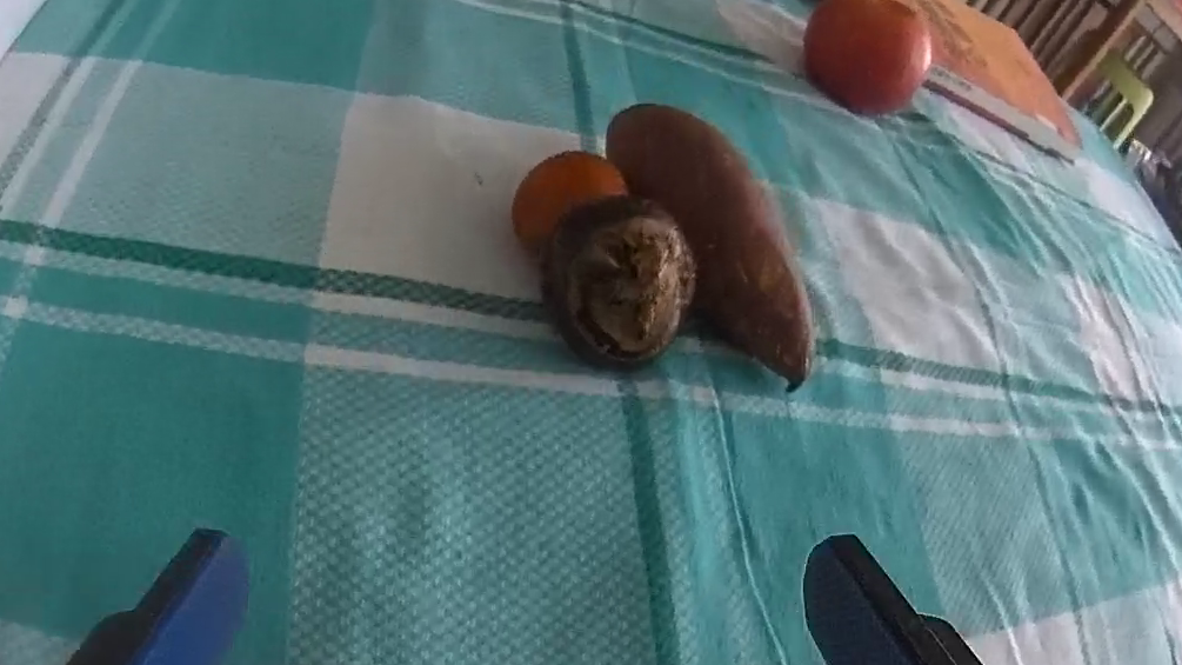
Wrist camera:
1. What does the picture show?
A gripper is held over a checked cloth with several fruit- or vegetable-like items on it and an orange book-like object at the back.
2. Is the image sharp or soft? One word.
Soft
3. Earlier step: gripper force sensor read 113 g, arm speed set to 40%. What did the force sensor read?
The force sensor read 113 g.
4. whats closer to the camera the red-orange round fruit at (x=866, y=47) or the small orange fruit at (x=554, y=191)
I'd say the small orange fruit.
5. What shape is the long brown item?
It is elongated and slightly curved, tapering to a point at one end.
